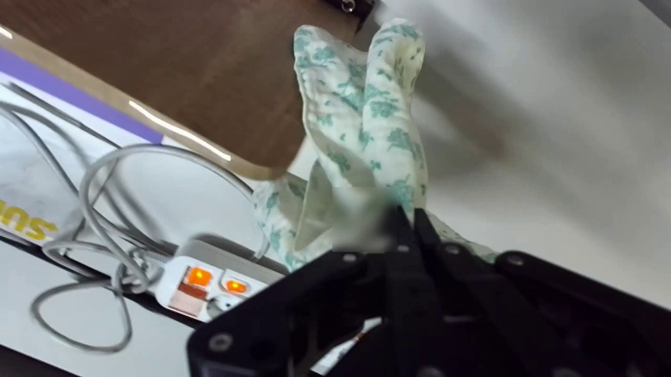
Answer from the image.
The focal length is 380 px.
(1) The point at column 429, row 352 — depth? [cm]
Solution: 7.4cm.
(2) Could you estimate how far the point at column 499, row 307 is from the camera? [cm]
Solution: 9.2cm.
(3) ok so the point at column 582, row 38 and the point at column 152, row 239, which one is further away from the camera in this shot
Solution: The point at column 152, row 239.
(4) I want to know how far the point at column 637, row 277 is from the camera. [cm]
Solution: 49.6cm.
(5) From where this photo was taken, how far away is the point at column 384, row 187? [cm]
Solution: 17.1cm.
(6) Can you tell how far the point at column 510, row 219 is from the camera? [cm]
Solution: 45.8cm.
